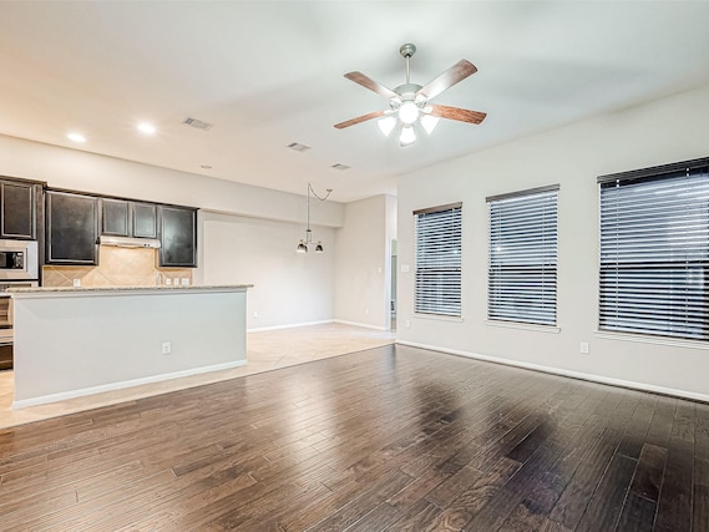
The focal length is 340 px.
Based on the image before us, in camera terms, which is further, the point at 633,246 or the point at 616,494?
the point at 633,246

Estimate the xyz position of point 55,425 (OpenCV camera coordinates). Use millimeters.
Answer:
(-2486, 1328, 2911)

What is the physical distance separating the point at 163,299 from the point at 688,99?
6066mm

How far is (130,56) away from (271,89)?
46.6 inches

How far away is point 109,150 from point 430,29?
502 cm

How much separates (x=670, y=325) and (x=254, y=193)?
6867 mm

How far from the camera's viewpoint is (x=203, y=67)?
312cm

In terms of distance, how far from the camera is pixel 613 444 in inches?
99.7

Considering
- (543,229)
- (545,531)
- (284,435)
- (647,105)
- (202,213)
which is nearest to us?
(545,531)

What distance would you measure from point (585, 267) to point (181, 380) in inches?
197

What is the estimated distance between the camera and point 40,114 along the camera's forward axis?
407 cm

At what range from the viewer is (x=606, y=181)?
12.9 ft

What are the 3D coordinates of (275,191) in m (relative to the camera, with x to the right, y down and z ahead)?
(-1.71, -1.64, 7.54)

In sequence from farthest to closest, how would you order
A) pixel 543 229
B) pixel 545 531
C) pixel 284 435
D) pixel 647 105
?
pixel 543 229
pixel 647 105
pixel 284 435
pixel 545 531

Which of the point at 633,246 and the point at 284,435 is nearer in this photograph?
the point at 284,435

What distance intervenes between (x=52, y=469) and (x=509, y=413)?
3.47 metres

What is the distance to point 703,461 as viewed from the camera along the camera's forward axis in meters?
2.29

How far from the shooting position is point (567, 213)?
4.23 metres

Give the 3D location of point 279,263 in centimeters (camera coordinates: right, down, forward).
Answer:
(-175, -6, 810)

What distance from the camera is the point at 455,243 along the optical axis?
18.0 feet

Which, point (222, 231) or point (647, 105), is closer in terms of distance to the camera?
point (647, 105)

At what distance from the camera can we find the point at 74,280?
546cm

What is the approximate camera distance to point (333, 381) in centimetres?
401
